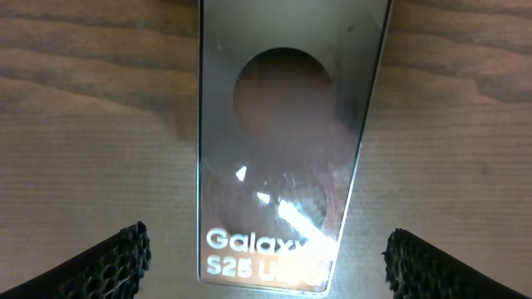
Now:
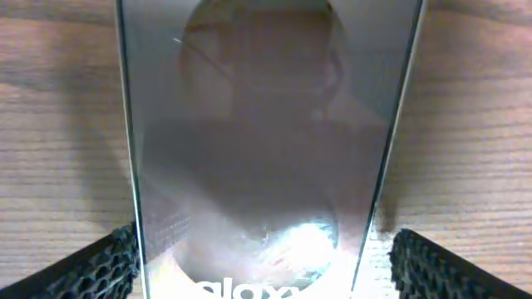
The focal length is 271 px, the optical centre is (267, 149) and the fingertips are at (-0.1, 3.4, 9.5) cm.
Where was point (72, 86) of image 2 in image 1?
[164, 108]
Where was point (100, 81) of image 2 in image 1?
[182, 105]
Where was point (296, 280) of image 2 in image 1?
[299, 240]
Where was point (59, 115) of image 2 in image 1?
[153, 125]
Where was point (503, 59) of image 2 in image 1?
[438, 96]
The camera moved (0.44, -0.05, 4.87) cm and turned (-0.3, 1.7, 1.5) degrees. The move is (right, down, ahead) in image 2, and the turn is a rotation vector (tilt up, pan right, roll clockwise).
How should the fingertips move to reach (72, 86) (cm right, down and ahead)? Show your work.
Same point in image 1: (164, 108)
Lens distortion: small
Corrected for the turn = (164, 108) rotated by (0.3, -1.7, -1.5) degrees = (154, 109)
Disparity in x = 154 - 72 = 82 px
Pixels from centre = 154 - 267 = -113 px
Depth = (focal length * move right - pixels from centre * move ahead) / disparity = (271 * 0.44 - (-113) * 4.87) / 82 = (119.24 - (-550.31)) / 82 = 669.55 / 82 = 8.2 cm
Right of the camera = (x - centre x) * depth / focal length = (72 - 267) * 8.2 / 271 = -5.9 cm
Down from the camera = (y - centre y) * depth / focal length = (86 - 149) * 8.2 / 271 = -1.9 cm
Offset = (right, down, depth) - fingertips = (-5.9, -1.9, 8.2) - (-0.1, 3.4, 9.5) = (-5.8, -5.3, -1.3) cm
Between the fingers? no
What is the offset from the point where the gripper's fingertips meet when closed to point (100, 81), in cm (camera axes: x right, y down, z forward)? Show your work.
Same point in image 1: (182, 105)
Lens distortion: small
Corrected for the turn = (182, 105) rotated by (0.3, -1.7, -1.5) degrees = (172, 105)
Disparity in x = 172 - 100 = 72 px
Pixels from centre = 172 - 267 = -95 px
Depth = (focal length * move right - pixels from centre * move ahead) / disparity = (271 * 0.44 - (-95) * 4.87) / 72 = (119.24 - (-462.65)) / 72 = 581.89 / 72 = 8.1 cm
Right of the camera = (x - centre x) * depth / focal length = (100 - 267) * 8.1 / 271 = -5.0 cm
Down from the camera = (y - centre y) * depth / focal length = (81 - 149) * 8.1 / 271 = -2.0 cm
Offset = (right, down, depth) - fingertips = (-5.0, -2.0, 8.1) - (-0.1, 3.4, 9.5) = (-4.9, -5.4, -1.4) cm
Between the fingers? no
